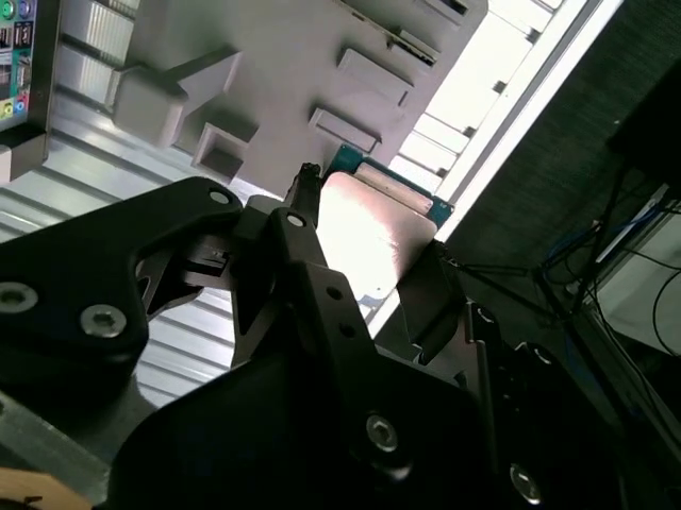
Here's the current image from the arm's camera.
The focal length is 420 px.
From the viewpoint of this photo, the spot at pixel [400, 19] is 0.296 m away.
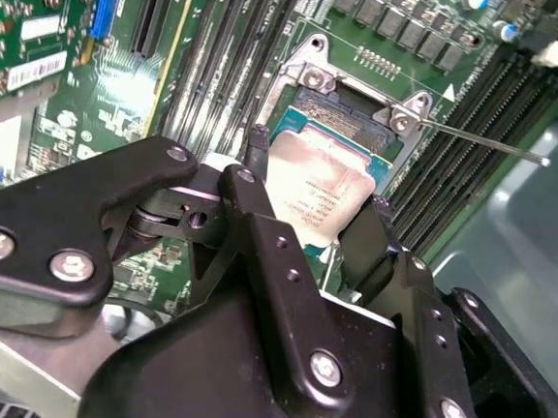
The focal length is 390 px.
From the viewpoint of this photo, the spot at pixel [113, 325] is 0.279 m away.
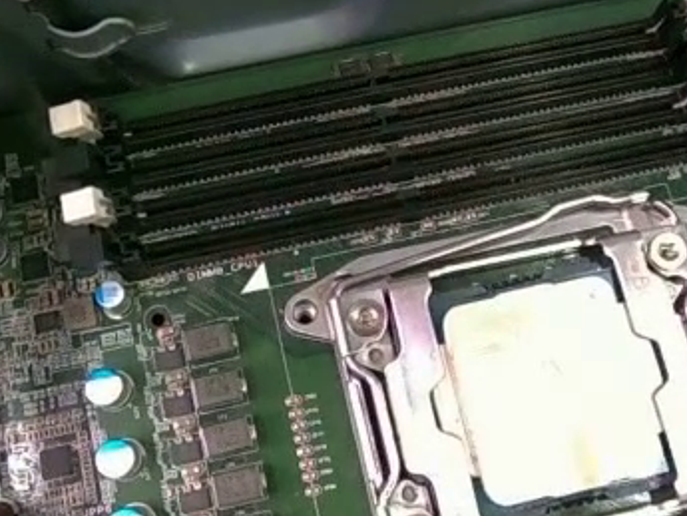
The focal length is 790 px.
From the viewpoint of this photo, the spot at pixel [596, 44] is 0.193 m away.
